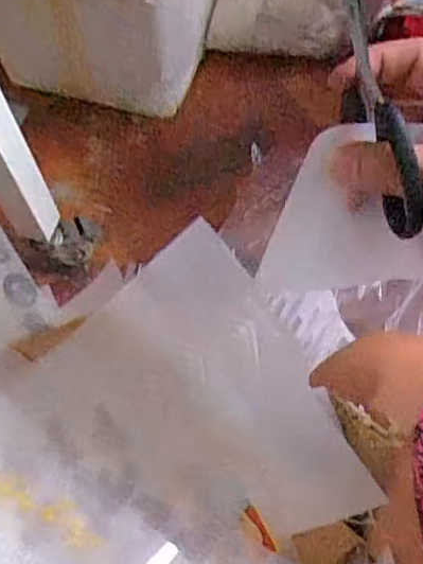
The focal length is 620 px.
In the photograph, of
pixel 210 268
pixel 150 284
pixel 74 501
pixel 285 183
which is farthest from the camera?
pixel 285 183

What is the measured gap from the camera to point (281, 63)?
39.74 inches

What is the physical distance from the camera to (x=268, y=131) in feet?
3.19

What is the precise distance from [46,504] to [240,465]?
14.2 centimetres

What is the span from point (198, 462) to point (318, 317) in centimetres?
15.1

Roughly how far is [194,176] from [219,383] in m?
0.71

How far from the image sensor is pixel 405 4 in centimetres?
90.2

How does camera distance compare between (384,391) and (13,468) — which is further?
(13,468)

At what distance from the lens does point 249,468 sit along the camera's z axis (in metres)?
0.40

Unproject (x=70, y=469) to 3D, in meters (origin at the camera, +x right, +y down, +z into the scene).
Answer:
(-0.101, 0.137, 0.443)

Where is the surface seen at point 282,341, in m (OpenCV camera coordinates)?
(0.040, 0.035, 0.343)

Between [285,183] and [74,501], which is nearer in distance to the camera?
[74,501]

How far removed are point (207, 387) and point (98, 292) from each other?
0.305 feet

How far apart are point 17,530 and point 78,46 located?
0.69 m

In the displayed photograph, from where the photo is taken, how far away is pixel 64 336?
16.80 inches

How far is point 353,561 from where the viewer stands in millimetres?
415

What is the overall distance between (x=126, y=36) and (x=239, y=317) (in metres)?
0.63

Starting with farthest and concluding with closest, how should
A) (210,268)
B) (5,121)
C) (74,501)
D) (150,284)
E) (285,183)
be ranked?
1. (285,183)
2. (5,121)
3. (74,501)
4. (150,284)
5. (210,268)

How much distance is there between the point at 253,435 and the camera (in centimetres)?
38.4

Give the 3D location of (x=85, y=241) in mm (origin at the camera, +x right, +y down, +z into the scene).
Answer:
(-161, -48, 828)

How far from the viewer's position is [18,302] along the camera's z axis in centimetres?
43.1

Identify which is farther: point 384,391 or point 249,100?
point 249,100

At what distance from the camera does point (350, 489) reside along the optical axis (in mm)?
370
